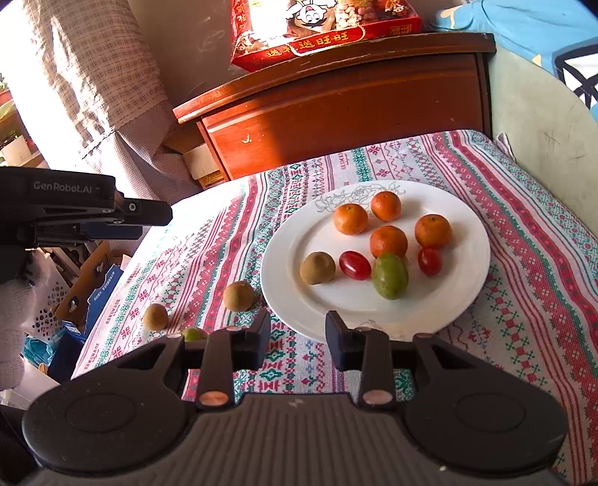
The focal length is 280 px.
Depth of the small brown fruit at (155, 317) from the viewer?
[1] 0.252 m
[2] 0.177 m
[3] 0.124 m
1
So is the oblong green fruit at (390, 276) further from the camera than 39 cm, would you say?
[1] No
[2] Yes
1
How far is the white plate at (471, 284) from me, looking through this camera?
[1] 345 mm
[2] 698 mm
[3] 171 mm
3
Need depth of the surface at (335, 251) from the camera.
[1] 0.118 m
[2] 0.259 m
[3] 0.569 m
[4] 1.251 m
2
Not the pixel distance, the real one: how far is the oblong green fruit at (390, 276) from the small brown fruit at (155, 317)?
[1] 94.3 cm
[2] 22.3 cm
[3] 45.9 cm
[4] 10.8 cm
2
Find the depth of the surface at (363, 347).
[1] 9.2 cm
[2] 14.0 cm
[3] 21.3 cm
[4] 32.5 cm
1
